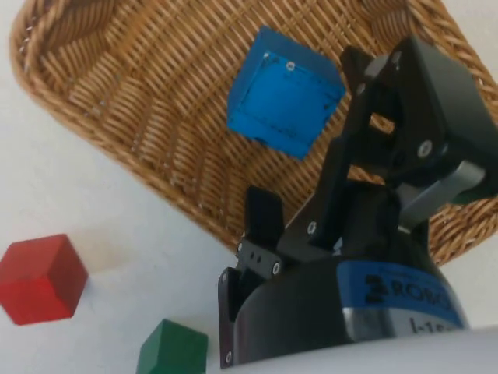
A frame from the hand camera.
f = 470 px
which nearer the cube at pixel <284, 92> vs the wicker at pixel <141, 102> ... the cube
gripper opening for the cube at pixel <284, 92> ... 6.1 centimeters
